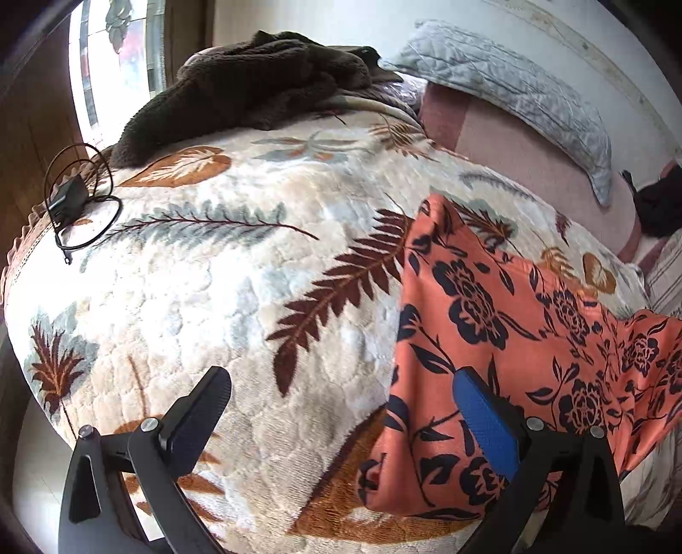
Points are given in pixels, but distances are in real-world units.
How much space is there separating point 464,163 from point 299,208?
1.292 feet

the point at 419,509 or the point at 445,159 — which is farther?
the point at 445,159

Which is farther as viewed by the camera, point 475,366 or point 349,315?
point 349,315

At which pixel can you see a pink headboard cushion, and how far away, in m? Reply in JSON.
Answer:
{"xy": [532, 157], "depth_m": 0.428}

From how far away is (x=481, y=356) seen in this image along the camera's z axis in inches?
6.04

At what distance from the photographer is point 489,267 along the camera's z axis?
8.61 inches

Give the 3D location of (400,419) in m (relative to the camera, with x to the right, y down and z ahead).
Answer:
(0.029, 0.062, 0.116)

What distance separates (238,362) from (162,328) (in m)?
0.06

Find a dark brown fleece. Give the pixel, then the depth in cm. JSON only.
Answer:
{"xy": [255, 81], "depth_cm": 31.6}

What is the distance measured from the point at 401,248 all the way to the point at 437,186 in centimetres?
17.4

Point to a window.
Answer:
(119, 64)

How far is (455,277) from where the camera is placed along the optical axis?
0.18 meters

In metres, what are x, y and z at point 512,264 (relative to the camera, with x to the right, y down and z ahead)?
(0.184, -0.032, 0.234)

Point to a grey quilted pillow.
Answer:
(519, 89)

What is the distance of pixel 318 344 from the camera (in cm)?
16.9

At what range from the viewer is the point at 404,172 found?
0.34m

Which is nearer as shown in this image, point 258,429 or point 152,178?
point 258,429

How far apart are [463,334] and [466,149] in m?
0.54

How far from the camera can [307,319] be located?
0.583ft

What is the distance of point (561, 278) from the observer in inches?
9.44

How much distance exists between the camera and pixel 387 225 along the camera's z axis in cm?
25.8
